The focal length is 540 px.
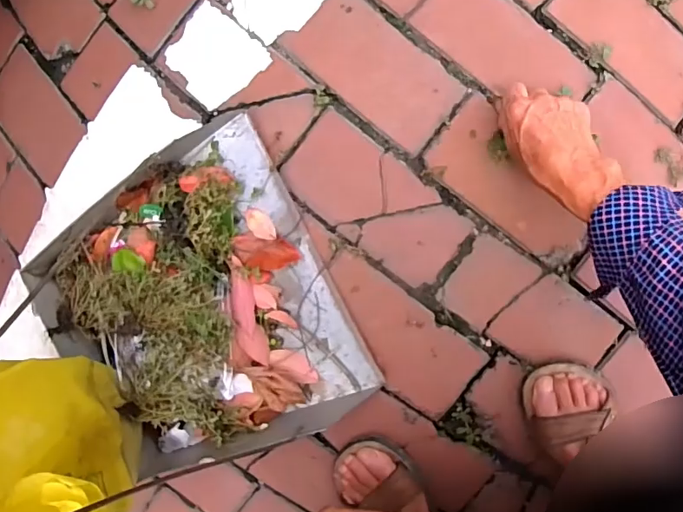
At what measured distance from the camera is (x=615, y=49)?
515 millimetres

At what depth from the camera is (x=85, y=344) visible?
1.961 feet

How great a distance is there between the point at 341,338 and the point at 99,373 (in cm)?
27.7

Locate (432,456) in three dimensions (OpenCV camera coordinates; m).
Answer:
(0.098, 0.248, 0.619)

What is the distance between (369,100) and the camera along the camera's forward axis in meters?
0.576

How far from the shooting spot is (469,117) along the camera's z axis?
1.813ft

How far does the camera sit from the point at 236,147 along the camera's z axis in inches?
23.02

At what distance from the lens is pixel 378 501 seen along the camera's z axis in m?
0.583

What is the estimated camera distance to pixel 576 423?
0.543 meters

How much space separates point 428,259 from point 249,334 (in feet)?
0.724

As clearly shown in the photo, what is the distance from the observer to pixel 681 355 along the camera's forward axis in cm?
35.4

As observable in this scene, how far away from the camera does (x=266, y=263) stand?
0.591 meters

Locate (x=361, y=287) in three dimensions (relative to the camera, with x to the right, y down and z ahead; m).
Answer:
(0.022, 0.035, 0.601)

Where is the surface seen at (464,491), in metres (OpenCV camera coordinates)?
(0.138, 0.305, 0.626)

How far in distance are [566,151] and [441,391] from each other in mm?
312
